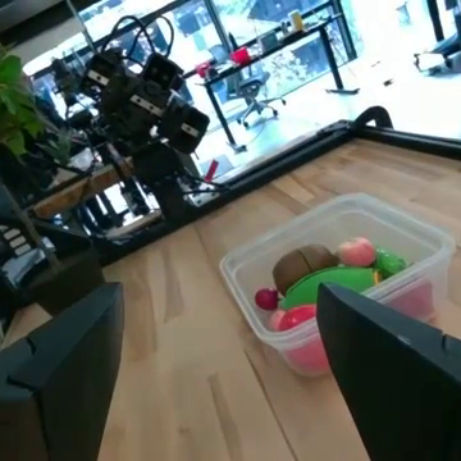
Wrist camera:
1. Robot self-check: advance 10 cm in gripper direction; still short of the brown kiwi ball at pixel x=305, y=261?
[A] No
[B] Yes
[B]
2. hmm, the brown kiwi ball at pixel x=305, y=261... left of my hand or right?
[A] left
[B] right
[B]
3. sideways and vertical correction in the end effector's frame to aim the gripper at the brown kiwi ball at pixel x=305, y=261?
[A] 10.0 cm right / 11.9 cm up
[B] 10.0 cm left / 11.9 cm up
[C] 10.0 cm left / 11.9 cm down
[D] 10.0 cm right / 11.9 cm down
[D]
